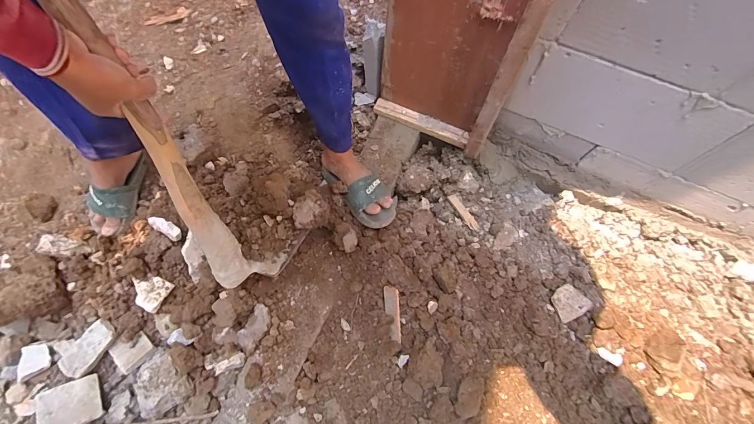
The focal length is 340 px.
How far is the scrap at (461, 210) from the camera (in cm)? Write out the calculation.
Opposite edges: (450, 195), (477, 230)
True span ≈ 12.0 cm
Span in pixels = √((477 - 450)² + (230 - 195)²) = 44 px
Depth = focal length · true span / span in pixels = 340 · 12.0 / 44 = 92.7 cm
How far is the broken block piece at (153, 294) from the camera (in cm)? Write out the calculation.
Opposite edges: (134, 286), (174, 286)
True span ≈ 9.4 cm
Span in pixels = 174 - 134 = 40 px
Depth = focal length · true span / span in pixels = 340 · 9.4 / 40 = 79.9 cm
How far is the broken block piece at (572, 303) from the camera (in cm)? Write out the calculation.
Opposite edges: (558, 316), (590, 300)
True span ≈ 8.5 cm
Span in pixels = √((590 - 558)² + (316 - 300)²) = 36 px
Depth = focal length · true span / span in pixels = 340 · 8.5 / 36 = 80.3 cm
